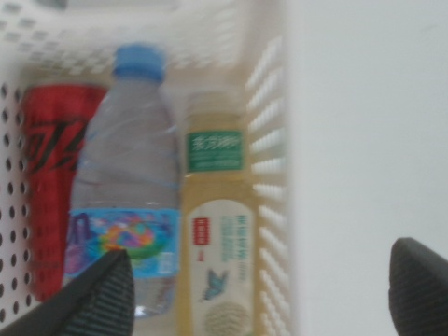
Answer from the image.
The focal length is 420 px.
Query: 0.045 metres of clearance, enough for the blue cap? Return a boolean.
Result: true
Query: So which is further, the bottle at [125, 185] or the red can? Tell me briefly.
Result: It's the red can.
